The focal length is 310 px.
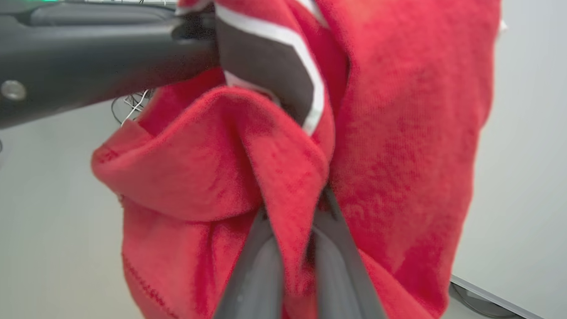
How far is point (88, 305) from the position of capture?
0.67 metres

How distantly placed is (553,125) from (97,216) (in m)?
1.12

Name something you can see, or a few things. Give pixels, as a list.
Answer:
- cloth (417, 59)

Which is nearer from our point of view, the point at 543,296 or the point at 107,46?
the point at 107,46

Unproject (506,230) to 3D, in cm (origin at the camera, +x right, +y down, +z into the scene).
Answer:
(44.2, 14.2, 57.9)

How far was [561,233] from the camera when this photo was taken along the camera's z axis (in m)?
0.52

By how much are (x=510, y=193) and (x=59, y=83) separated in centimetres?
68.4

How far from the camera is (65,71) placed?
8.6cm

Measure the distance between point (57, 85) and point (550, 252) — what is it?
0.75m

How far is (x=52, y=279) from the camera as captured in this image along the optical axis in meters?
0.73

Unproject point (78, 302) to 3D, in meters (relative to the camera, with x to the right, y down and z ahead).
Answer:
(-0.445, 0.311, 0.678)

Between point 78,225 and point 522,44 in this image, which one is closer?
point 522,44

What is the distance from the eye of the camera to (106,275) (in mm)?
750

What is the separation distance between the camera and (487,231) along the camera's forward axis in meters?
0.60

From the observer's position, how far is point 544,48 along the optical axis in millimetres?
457

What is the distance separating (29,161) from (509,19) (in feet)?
4.75

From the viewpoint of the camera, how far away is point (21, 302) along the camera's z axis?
2.188ft

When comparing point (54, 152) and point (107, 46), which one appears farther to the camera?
point (54, 152)
